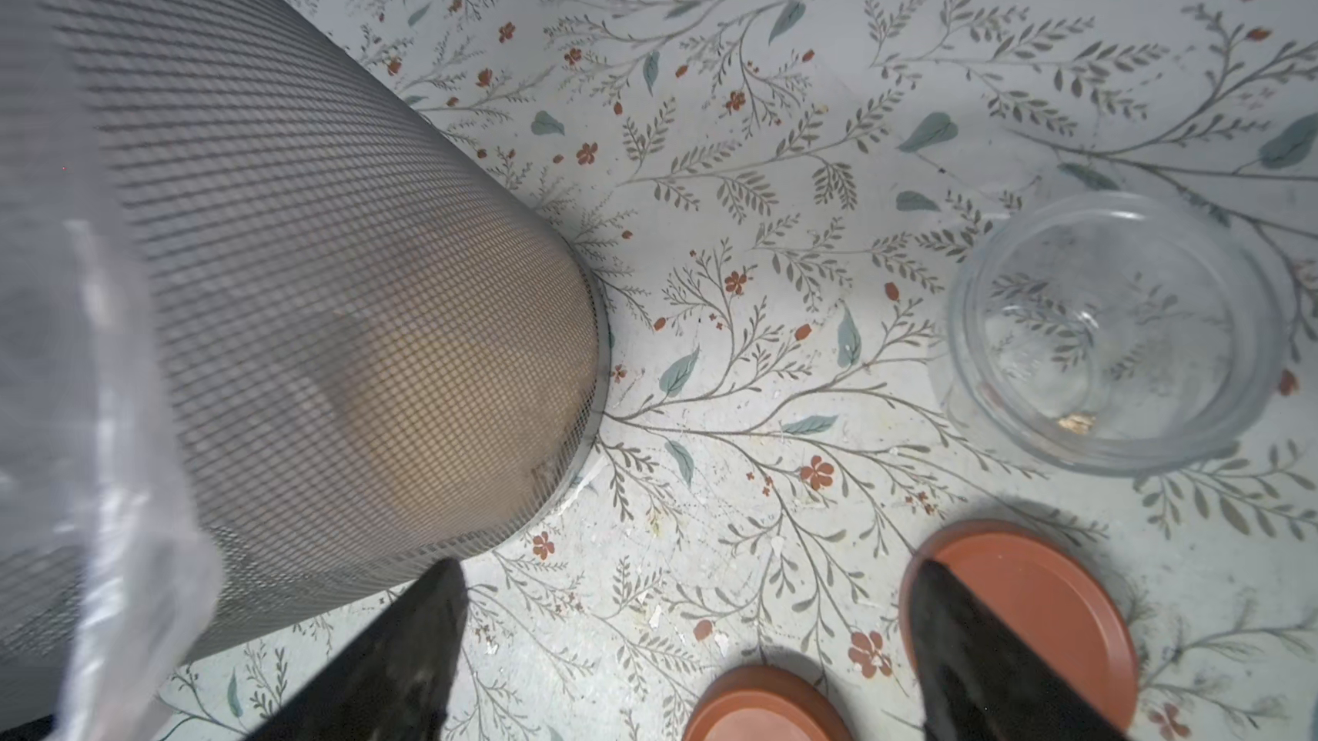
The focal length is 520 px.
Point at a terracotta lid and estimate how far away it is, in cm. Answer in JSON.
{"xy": [763, 718], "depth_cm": 23.0}
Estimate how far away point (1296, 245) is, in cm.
22.5
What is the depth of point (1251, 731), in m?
0.193
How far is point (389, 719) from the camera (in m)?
0.074
